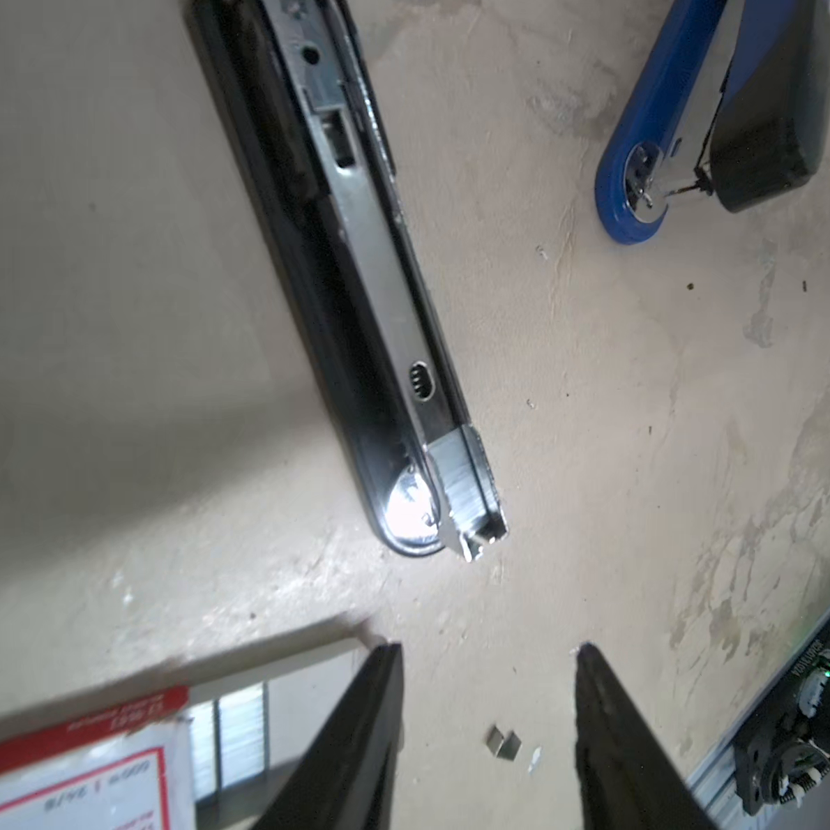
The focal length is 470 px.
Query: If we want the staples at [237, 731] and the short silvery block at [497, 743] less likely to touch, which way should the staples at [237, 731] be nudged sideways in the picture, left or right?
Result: Left
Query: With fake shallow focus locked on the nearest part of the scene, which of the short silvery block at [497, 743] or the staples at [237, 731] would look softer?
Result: The short silvery block
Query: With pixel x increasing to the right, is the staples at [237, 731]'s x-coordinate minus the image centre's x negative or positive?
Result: Negative
